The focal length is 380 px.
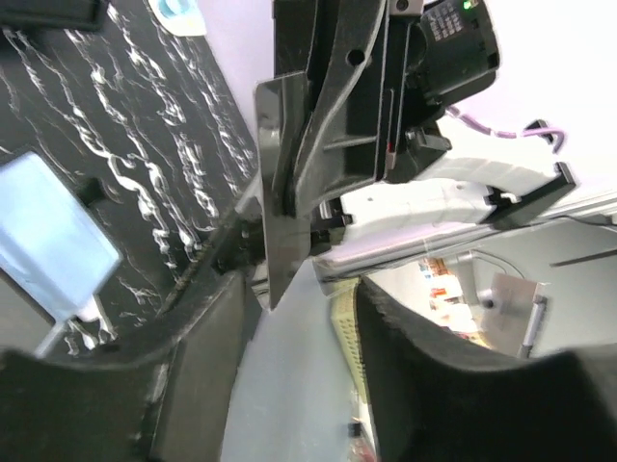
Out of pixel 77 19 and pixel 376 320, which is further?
pixel 77 19

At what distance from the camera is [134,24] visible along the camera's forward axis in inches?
16.98

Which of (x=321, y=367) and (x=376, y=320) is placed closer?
(x=376, y=320)

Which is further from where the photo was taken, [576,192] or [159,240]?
[576,192]

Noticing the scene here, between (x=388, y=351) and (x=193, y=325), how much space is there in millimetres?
46

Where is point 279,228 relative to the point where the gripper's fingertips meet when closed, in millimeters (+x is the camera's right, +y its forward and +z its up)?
(-7, 3, 21)

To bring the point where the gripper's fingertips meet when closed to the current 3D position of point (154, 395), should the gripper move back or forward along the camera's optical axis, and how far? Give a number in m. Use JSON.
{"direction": "back", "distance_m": 0.089}

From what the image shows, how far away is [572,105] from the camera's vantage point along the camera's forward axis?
2.060 feet

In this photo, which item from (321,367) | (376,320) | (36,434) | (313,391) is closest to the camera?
(36,434)

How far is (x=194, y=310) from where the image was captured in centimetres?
10.0

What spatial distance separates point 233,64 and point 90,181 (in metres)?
0.451

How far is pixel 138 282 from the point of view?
0.323 m

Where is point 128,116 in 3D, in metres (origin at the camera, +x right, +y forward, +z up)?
(-0.173, 0.375, 0.117)

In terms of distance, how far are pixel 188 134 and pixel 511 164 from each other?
1.238ft

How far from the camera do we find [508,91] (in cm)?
62.7

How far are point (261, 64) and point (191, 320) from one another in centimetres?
65.9

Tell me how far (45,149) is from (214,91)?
364 millimetres

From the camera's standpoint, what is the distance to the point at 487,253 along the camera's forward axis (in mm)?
865

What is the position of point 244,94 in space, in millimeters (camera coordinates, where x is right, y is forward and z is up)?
(-105, 691, 255)

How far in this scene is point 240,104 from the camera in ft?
2.283

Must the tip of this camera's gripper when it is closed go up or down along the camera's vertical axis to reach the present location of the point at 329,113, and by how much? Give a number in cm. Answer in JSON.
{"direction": "up", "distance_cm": 7.0}

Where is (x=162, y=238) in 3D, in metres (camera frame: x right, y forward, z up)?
(-0.136, 0.370, -0.005)

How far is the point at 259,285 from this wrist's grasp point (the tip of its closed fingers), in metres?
0.386

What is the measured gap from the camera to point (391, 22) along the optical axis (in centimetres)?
19.5

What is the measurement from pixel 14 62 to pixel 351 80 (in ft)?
0.846

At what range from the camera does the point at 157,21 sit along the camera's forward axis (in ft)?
1.589

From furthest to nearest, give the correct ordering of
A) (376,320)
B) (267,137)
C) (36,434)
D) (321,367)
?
(321,367)
(267,137)
(376,320)
(36,434)
